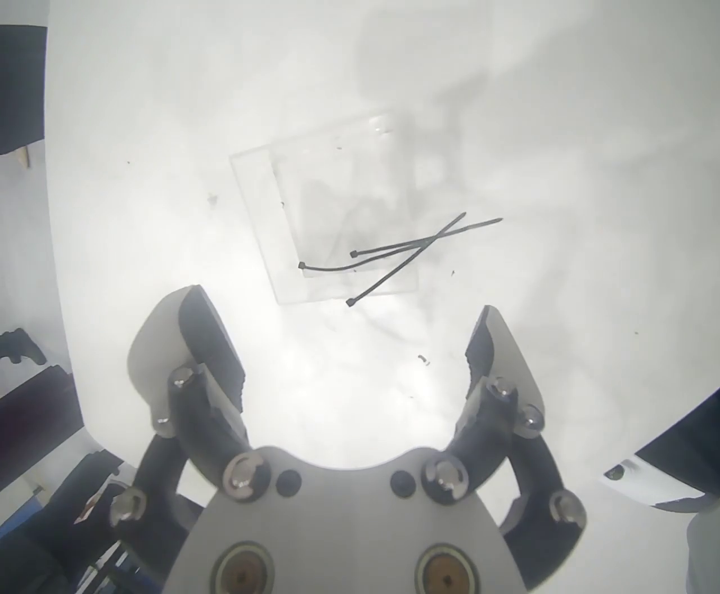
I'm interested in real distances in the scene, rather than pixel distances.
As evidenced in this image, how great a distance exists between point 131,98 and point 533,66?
26.3cm

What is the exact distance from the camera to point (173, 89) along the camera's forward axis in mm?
175

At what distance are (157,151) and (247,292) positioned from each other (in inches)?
4.97

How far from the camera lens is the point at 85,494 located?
116.5cm

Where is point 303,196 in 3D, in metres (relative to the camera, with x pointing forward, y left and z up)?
(0.187, 0.032, 0.070)

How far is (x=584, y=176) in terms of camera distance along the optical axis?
14.5 cm

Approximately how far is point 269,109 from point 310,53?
1.60 inches

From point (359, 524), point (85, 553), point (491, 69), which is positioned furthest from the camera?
point (85, 553)

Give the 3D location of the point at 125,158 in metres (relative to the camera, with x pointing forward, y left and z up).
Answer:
(0.205, 0.179, 0.111)

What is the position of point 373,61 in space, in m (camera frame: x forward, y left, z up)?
(0.146, -0.014, 0.133)

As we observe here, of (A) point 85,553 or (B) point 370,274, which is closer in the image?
(B) point 370,274

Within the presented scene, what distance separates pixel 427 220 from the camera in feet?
0.574

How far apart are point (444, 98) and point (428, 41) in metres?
0.030

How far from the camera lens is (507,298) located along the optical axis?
0.601 ft

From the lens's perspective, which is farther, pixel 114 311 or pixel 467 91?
pixel 114 311

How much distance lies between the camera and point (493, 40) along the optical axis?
0.130 metres

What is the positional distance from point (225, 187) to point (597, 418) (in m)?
0.344

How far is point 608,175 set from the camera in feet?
0.463

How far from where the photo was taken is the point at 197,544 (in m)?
0.048

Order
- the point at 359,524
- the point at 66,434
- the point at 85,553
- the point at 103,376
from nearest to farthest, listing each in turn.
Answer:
1. the point at 359,524
2. the point at 103,376
3. the point at 85,553
4. the point at 66,434

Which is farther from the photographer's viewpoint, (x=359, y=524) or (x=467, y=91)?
(x=467, y=91)

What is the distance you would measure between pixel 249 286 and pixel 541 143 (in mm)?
225

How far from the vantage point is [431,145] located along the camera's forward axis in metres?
0.157
